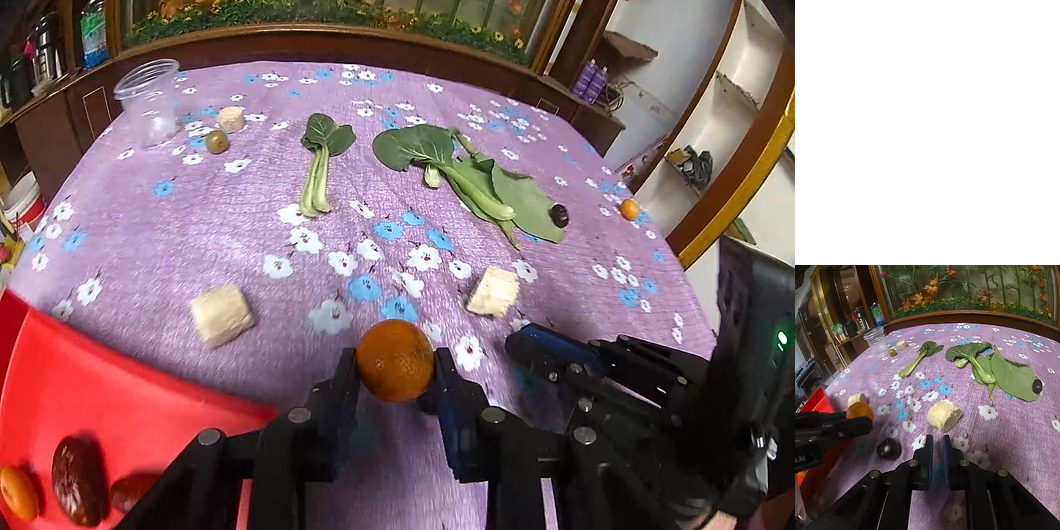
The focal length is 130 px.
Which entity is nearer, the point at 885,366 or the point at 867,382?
the point at 867,382

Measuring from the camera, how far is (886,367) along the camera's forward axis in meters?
0.302

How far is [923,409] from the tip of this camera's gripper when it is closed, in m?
0.060

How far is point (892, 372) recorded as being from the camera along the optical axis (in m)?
0.276

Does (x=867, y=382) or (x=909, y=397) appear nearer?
(x=909, y=397)

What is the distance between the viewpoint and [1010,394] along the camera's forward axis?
15.8 centimetres

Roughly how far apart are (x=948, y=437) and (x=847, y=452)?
0.159m

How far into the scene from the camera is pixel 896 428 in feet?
0.537

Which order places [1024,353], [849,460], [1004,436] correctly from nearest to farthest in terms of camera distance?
1. [1004,436]
2. [849,460]
3. [1024,353]

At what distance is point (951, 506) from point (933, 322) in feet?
4.191

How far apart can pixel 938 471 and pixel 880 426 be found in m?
0.106

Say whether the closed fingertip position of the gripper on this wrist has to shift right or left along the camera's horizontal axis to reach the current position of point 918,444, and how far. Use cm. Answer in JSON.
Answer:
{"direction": "left", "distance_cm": 2.1}

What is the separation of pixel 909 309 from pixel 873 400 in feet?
4.121

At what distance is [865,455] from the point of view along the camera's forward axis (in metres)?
0.144

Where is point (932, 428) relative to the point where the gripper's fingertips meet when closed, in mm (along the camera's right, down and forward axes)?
(-3, -6, 26)

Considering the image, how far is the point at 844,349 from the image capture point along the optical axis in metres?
1.615

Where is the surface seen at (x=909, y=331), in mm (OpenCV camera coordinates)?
(-82, -292, 501)

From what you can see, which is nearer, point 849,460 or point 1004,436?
point 1004,436

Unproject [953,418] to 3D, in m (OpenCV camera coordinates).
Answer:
(0.028, 0.023, 0.134)

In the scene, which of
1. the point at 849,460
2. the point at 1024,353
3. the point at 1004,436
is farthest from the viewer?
the point at 1024,353

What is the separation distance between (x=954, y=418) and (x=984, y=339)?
0.301 metres

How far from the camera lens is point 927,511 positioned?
0.085m

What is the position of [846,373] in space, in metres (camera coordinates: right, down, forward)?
(-0.279, -0.088, 0.362)

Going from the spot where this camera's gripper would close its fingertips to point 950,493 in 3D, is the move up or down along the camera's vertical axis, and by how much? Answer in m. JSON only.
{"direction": "down", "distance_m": 0.049}

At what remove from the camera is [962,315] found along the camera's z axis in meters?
0.909

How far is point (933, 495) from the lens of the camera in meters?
0.096

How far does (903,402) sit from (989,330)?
39.2 cm
